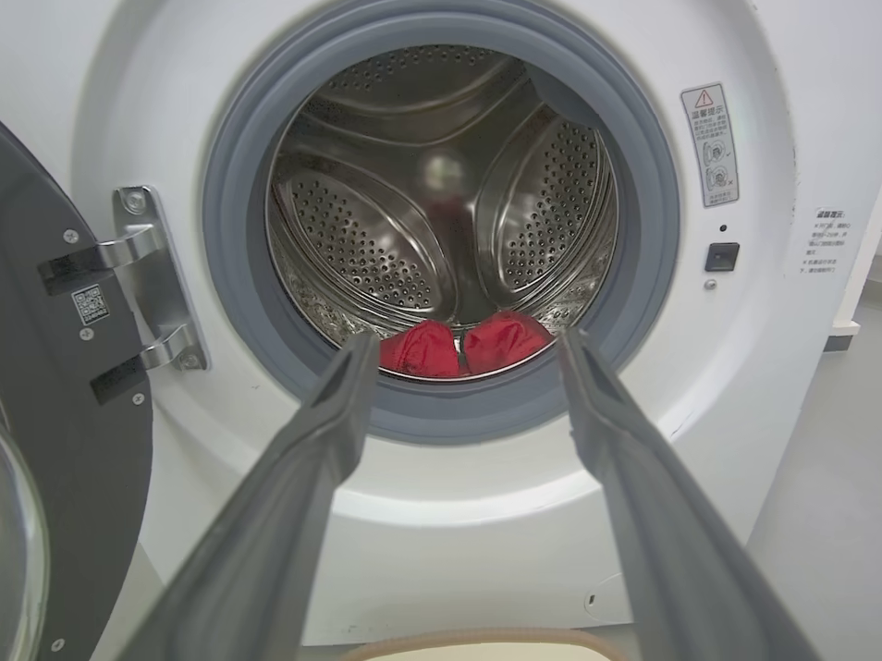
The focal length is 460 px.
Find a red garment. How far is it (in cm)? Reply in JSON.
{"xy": [507, 336], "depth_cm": 51.0}
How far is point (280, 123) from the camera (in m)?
0.288
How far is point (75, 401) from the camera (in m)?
0.263
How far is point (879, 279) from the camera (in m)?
1.348
